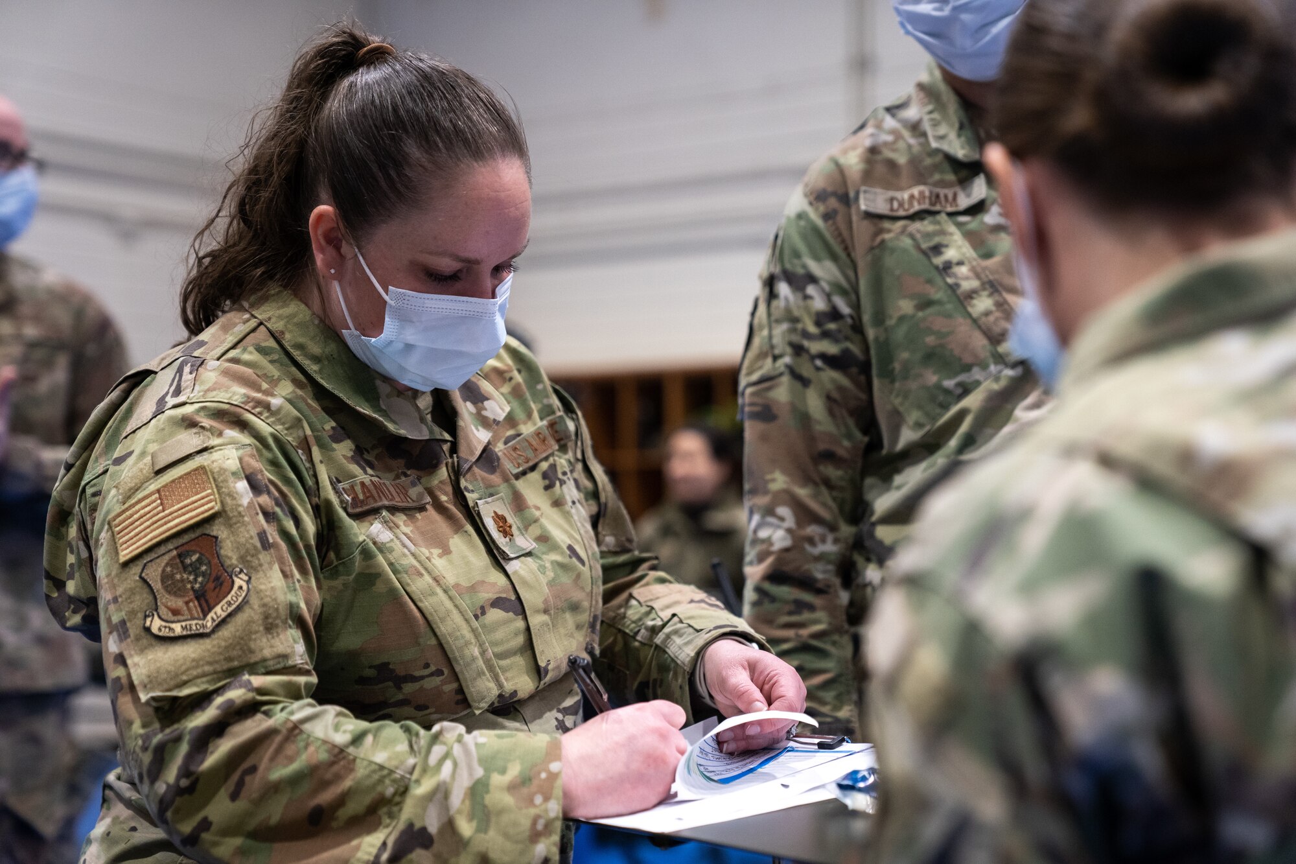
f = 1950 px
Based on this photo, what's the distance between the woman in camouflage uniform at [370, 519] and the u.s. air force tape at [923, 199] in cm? Roughly 73 centimetres.
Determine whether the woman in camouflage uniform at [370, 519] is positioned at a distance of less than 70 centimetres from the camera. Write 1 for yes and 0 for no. 0
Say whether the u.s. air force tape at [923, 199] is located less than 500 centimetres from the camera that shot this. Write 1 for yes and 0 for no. 1
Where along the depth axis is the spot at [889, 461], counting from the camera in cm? 204 centimetres.
